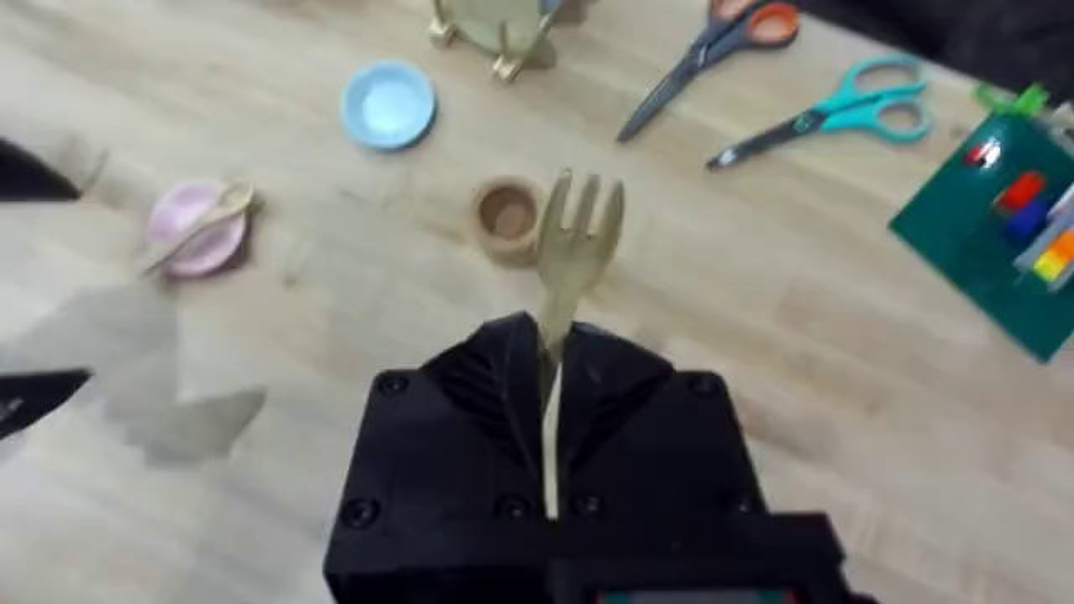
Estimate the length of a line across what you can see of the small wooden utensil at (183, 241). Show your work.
Physical size: about 10.9 cm
Edges: (146, 272), (251, 186)
Size in pixels = sqrt((251 - 146)^2 + (272 - 186)^2) = 136 px
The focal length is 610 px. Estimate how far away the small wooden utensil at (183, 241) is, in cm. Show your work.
Depth = focal length * physical size / size in pixels = 610 * 10.9 / 136 = 48.9 cm
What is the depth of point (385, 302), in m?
0.505
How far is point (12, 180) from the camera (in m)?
0.320
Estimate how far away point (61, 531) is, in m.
0.470
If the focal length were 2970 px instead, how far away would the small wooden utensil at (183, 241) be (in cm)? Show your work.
Depth = focal length * physical size / size in pixels = 2970 * 10.9 / 136 = 238.0 cm
